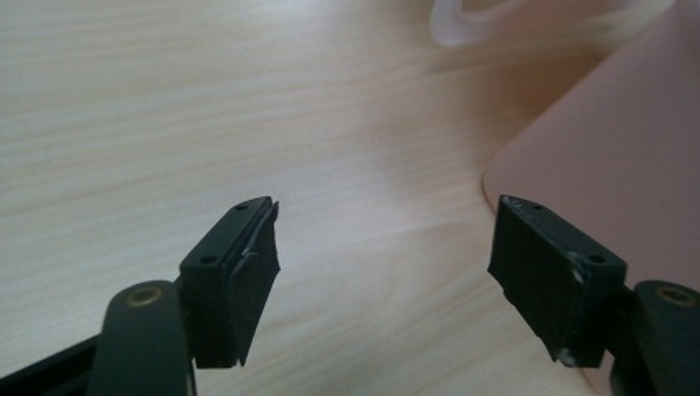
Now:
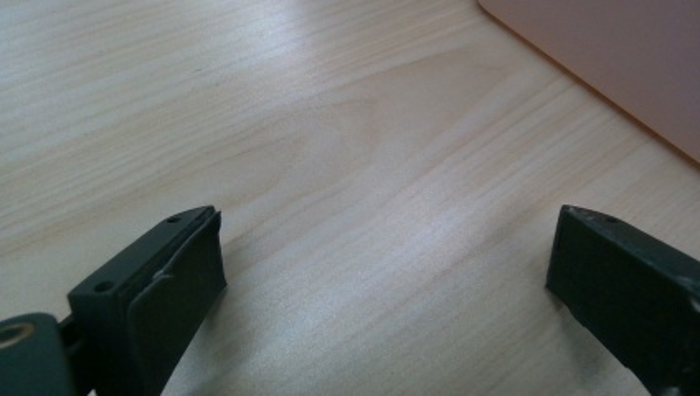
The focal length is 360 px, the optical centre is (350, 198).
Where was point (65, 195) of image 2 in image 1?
hidden
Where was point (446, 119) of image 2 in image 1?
[439, 282]
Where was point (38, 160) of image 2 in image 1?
[164, 258]
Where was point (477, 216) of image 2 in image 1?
[441, 359]
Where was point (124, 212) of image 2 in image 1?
hidden
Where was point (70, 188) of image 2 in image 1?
hidden
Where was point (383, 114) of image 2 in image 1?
[400, 270]
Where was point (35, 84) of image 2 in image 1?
[160, 186]
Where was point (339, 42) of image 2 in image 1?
[382, 198]
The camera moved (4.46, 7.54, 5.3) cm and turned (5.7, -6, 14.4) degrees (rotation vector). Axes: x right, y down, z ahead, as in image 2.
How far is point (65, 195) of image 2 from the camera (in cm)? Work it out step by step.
Match in image 1: hidden, so can't triangulate
Depth ≈ 11.1 cm
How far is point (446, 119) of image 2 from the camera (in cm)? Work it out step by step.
Match in image 1: (439, 282)
Lens distortion: small
Corrected for the turn = (439, 282) rotated by (-5.7, 6, -14.4) degrees = (507, 293)
Disparity in y = 293 - 119 = 174 px
Pixels from centre = 293 - 198 = 95 px
Depth = (focal length · move down - pixels from centre · move ahead) / disparity = (360 · 7.54 - 95 · 5.3) / 174 = (2714.4 - 503.5) / 174 = 2210.9 / 174 = 12.7 cm
